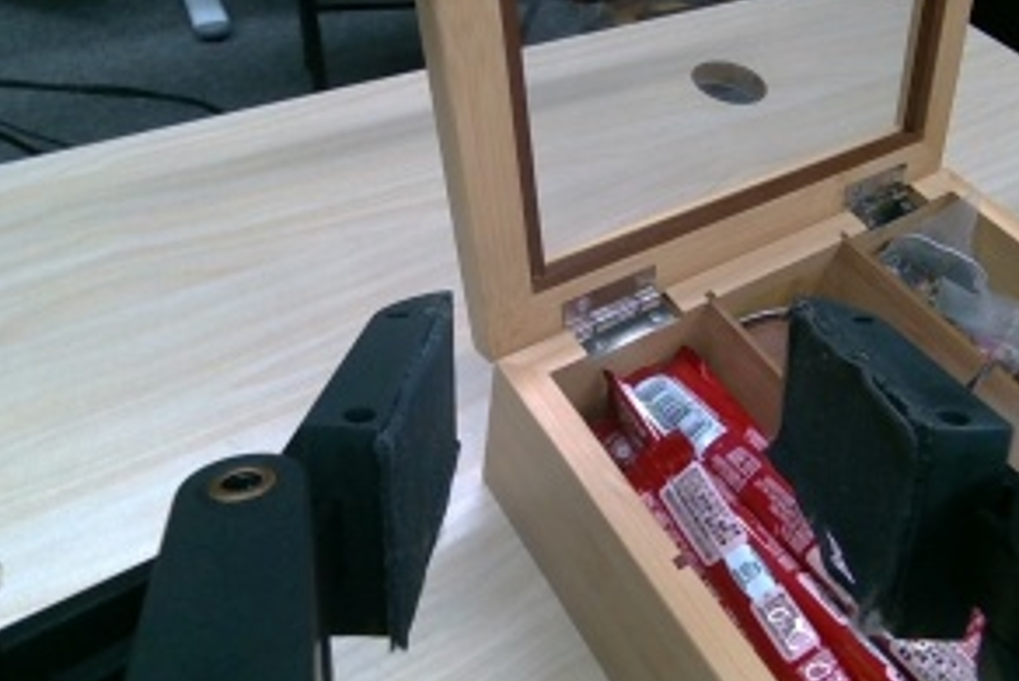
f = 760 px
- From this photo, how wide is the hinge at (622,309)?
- 18 millimeters
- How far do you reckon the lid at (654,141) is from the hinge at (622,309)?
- 55 millimeters
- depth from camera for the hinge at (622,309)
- 252 millimeters
